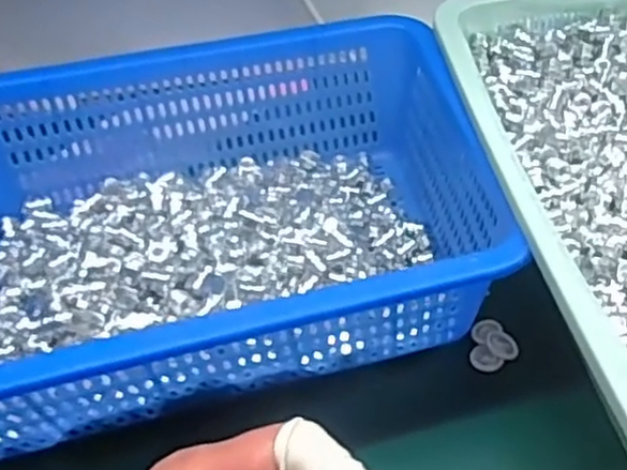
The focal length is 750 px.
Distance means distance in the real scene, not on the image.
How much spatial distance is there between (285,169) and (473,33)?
0.170 m

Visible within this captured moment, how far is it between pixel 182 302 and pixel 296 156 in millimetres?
170

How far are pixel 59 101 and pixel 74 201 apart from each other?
7.4 cm

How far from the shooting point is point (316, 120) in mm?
586

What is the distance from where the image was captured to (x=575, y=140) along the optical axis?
17.73 inches

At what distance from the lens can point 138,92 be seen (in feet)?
1.856

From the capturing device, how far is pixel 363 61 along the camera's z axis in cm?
56.7

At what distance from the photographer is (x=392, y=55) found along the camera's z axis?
54.3 centimetres

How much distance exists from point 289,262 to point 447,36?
18.4 cm

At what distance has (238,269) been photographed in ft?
1.581

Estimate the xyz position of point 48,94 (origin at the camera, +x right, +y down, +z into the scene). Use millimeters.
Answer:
(-172, -96, 555)

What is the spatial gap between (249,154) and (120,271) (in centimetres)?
15.9

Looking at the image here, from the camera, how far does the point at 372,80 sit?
571mm

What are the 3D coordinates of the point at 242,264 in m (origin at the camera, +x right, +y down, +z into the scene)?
(-0.040, 0.018, 0.489)

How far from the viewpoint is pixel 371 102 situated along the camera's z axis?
579mm

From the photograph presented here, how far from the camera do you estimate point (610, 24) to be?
1.762 feet

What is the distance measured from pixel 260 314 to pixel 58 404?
0.117 metres

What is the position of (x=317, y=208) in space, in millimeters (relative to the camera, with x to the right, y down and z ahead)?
(6, -19, 534)
